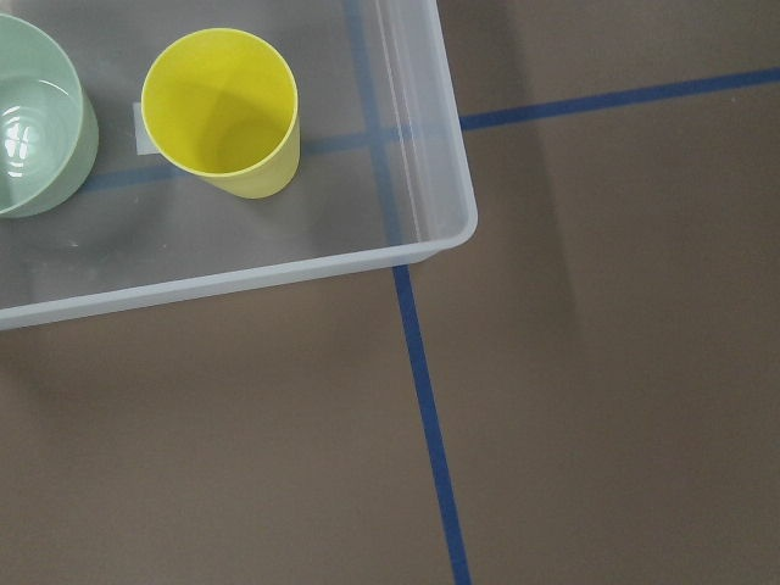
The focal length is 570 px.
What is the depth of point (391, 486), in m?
0.343
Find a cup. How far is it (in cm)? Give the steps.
Pixel: (46, 115)
Edge pixels: (49, 37), (49, 209)
Size in the image = 209 - 37 = 172 px
Physical size: about 9.8 cm
Distance = focal length * physical size / size in the image = 570 * 9.8 / 172 = 32.5 cm
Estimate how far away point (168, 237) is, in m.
0.353
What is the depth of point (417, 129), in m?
0.338
